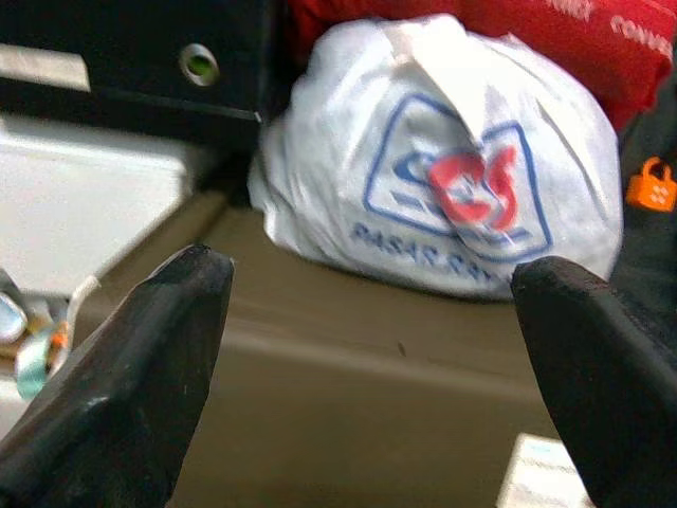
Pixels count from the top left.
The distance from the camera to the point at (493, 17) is thirty-eight centimetres.
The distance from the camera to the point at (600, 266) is thirty-five centimetres.
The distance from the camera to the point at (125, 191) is thirty-eight centimetres.
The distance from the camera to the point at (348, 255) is thirty-five centimetres.
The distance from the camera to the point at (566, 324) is eight centimetres.
